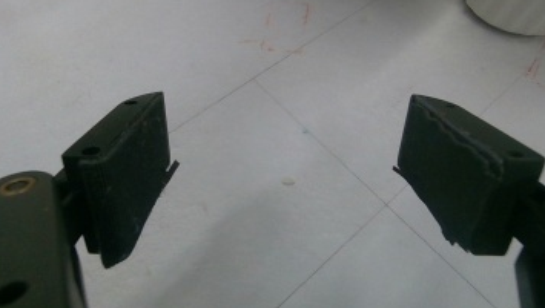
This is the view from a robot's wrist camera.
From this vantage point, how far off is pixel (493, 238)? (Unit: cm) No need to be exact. 8 centimeters.
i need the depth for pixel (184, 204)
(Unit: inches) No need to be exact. 6 inches.
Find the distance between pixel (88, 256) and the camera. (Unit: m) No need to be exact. 0.13 meters.
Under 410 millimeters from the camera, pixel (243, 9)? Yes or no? Yes.
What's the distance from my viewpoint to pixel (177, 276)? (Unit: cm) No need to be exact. 13 centimeters.
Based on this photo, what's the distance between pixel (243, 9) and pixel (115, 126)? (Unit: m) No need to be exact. 0.15 meters.
